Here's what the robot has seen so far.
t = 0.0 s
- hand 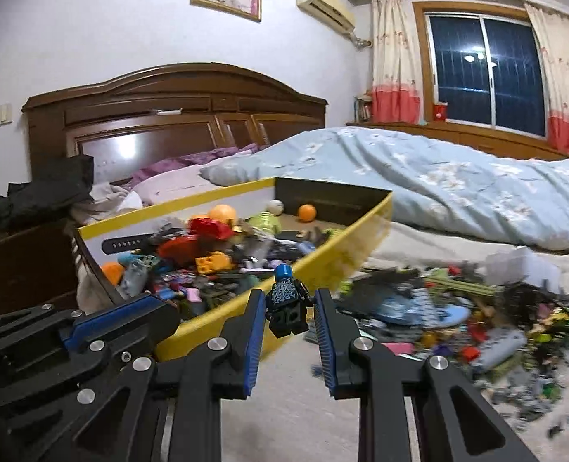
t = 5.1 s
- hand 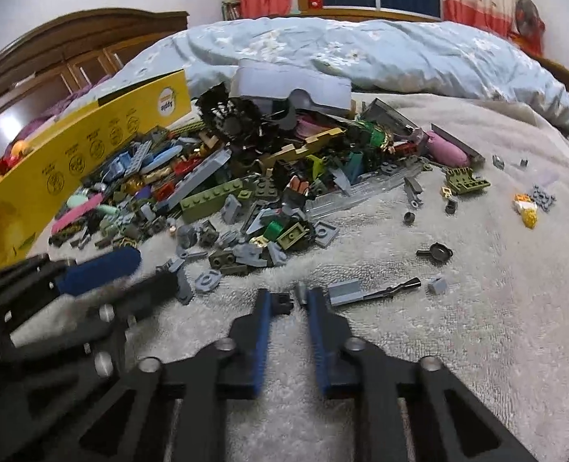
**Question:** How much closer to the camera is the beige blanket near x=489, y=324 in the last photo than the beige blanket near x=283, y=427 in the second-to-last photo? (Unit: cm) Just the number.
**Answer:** 5.7

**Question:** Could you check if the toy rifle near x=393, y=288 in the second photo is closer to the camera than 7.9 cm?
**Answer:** Nope.

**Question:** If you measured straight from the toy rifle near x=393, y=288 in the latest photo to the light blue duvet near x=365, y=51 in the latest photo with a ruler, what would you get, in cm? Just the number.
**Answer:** 53.1

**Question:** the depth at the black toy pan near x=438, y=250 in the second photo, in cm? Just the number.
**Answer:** 12.6

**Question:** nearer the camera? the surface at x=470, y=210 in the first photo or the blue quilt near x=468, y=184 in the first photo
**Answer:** surface at x=470, y=210 in the first photo

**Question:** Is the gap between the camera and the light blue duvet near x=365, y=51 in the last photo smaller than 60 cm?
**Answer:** Yep.

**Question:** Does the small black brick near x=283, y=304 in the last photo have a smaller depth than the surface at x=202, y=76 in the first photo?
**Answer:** Yep.

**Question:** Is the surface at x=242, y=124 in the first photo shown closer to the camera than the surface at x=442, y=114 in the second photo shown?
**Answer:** Nope.

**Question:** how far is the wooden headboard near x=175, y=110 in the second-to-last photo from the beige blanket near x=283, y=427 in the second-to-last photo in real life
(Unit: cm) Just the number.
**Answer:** 128.2

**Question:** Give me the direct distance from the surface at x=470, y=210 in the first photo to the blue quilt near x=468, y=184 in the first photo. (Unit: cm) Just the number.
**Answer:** 12.1

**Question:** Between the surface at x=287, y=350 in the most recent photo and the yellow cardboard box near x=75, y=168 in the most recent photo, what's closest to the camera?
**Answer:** surface at x=287, y=350 in the most recent photo

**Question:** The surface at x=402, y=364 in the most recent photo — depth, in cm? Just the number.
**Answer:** 7.0

